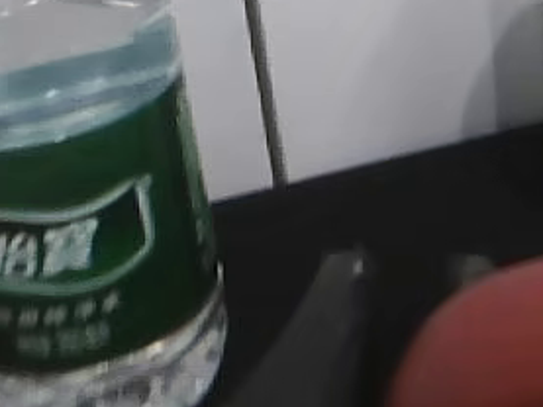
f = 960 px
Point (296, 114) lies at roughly 30 cm from the camera.
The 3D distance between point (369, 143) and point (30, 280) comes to 14 cm.
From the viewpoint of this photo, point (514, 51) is 31 cm away.
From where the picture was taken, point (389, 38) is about 30 cm away.
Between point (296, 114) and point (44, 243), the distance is 12 cm.
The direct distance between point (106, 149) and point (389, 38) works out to 13 cm.
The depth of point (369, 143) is 31 cm.
